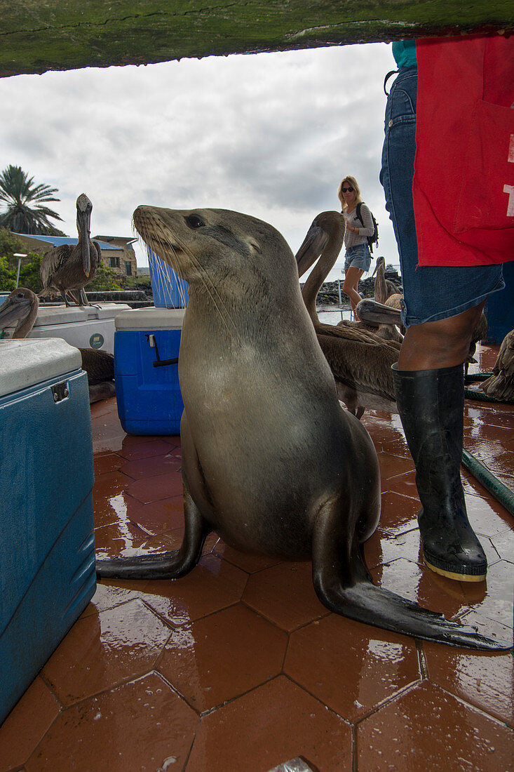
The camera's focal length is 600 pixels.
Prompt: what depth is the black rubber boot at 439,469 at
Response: 114.4cm.

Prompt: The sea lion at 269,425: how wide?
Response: 47.5cm.

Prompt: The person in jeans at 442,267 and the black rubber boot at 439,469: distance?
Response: 37.6cm.

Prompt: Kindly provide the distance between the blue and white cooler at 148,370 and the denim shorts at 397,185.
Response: 123.2cm.

